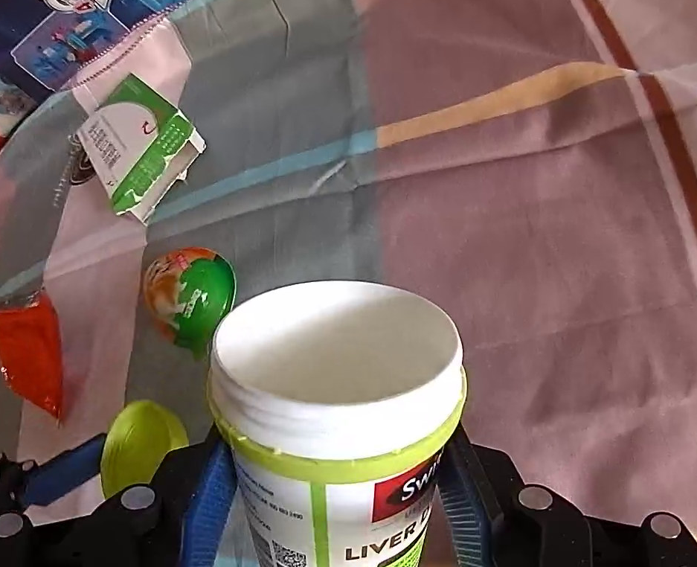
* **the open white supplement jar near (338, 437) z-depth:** 7.8 centimeters.
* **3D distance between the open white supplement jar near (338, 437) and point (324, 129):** 20.4 centimeters.
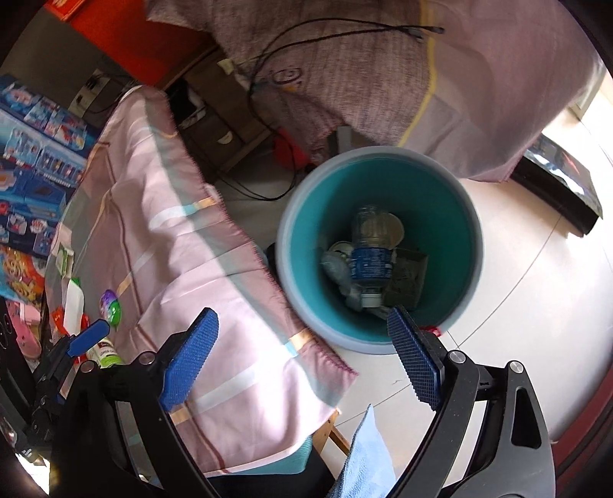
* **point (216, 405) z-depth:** 17.9 centimeters.
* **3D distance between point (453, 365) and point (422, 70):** 34.5 centimeters.
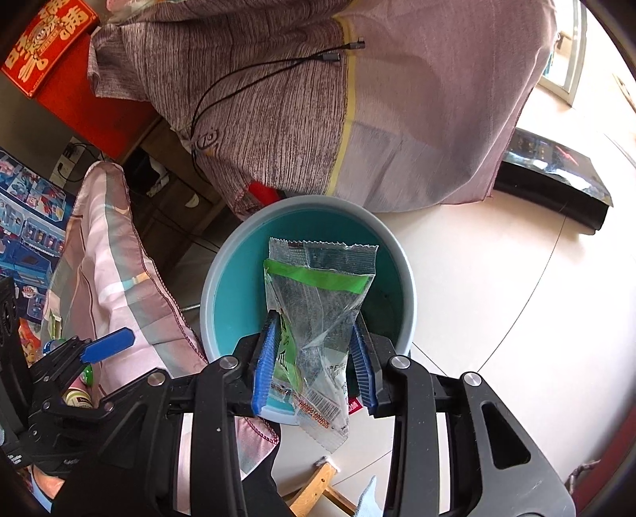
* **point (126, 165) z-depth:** 44.8 centimeters.
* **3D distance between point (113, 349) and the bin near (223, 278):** 16.0 centimeters.
